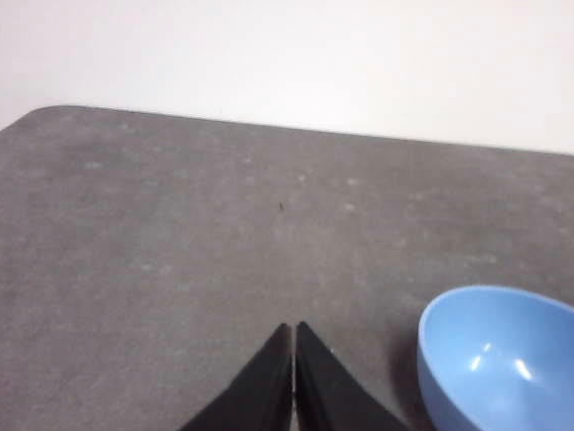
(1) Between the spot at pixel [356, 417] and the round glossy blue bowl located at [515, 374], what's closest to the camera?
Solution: The spot at pixel [356, 417].
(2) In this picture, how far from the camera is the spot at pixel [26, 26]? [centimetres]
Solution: 63.5 centimeters.
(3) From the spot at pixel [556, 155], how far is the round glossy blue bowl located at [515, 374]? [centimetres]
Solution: 60.1 centimeters.
